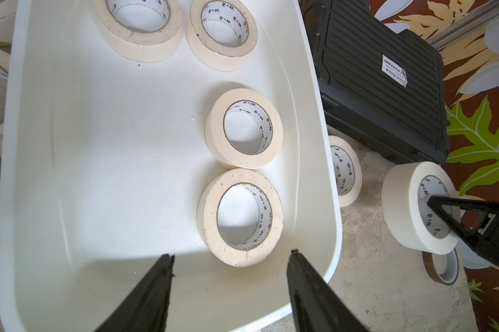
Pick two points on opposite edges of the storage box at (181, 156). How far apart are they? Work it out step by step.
Actual span ~ 32.5 cm
Endpoints: (2, 156), (330, 156)
Apparent span = 330 - 2 = 328 px
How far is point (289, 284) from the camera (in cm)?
9.7
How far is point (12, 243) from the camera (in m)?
0.14
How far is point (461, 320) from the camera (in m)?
0.42
